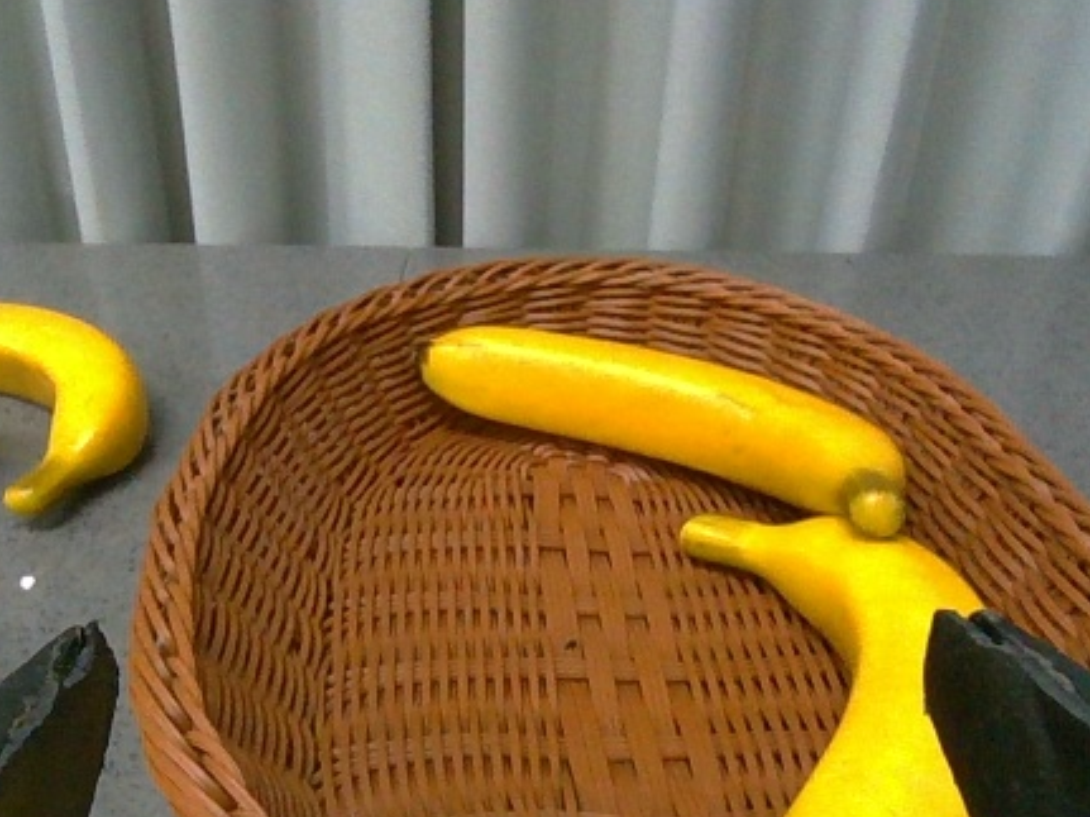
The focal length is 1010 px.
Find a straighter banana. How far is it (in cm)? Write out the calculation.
Location: (661, 413)
Edges: (437, 339), (902, 485)
Apparent size = sqrt((902 - 437)**2 + (485 - 339)**2) = 487 px
Physical size ~ 17.6 cm
Depth = focal length * physical size / apparent size = 1010 * 17.6 / 487 = 36.5 cm
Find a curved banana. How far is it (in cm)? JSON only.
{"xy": [848, 785], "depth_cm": 22.5}
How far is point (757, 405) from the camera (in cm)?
35.5
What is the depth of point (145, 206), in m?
0.669
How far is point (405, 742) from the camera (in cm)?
28.0
